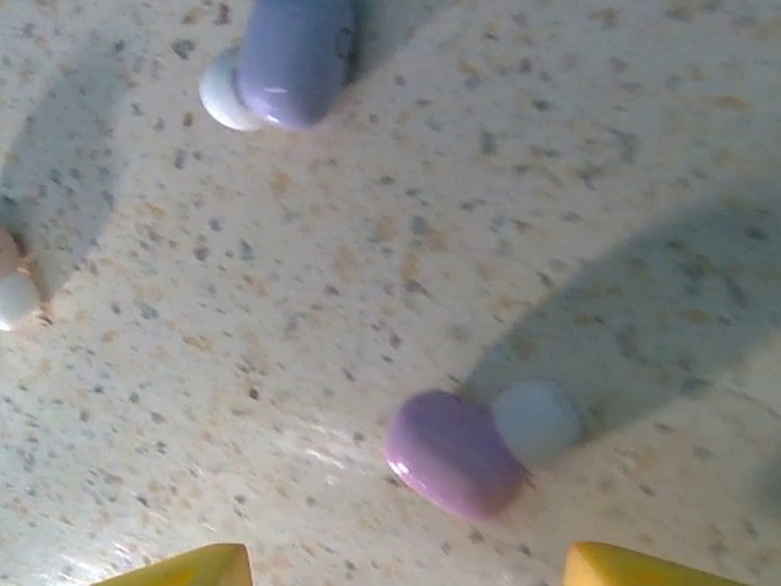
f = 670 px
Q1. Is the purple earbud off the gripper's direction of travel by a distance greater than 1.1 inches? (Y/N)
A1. N

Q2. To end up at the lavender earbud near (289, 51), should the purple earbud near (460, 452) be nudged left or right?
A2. left

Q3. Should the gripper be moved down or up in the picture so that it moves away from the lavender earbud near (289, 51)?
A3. down

